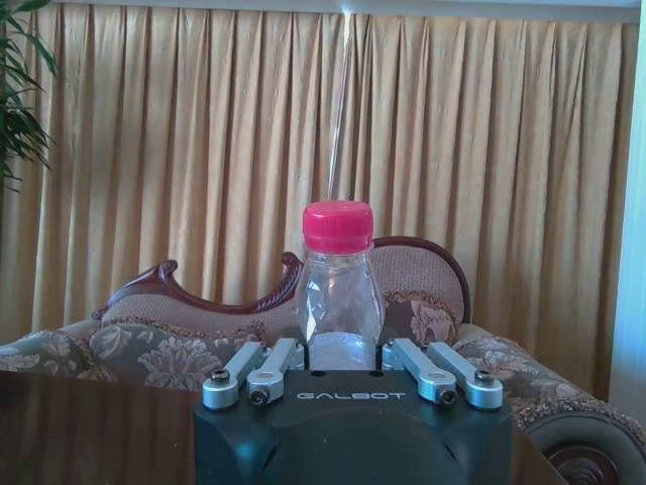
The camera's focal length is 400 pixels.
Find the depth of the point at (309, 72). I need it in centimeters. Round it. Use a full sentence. The camera is separated from the point at (309, 72) by 229 centimeters.
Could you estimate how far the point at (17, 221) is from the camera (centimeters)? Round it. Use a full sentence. The distance between the lens and the point at (17, 221) is 241 centimeters.
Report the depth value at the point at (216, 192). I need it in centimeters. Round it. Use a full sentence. The point at (216, 192) appears at a camera distance of 234 centimeters.
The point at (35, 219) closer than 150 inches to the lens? Yes
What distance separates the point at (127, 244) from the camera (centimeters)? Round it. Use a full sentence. Along the camera's viewing axis, the point at (127, 244) is 241 centimeters out.
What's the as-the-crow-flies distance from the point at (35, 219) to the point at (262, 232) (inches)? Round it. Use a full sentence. As the crow flies, the point at (35, 219) to the point at (262, 232) is 56 inches.
